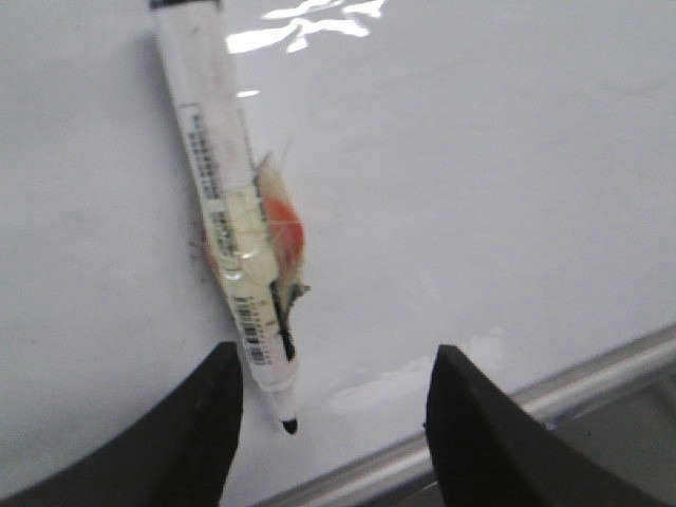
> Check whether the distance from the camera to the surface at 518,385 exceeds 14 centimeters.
yes
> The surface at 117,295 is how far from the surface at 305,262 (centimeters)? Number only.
5.9
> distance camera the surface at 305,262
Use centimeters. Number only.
17.4
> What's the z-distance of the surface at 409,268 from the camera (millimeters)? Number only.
188
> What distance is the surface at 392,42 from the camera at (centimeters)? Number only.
15.8
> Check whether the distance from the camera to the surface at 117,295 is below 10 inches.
yes
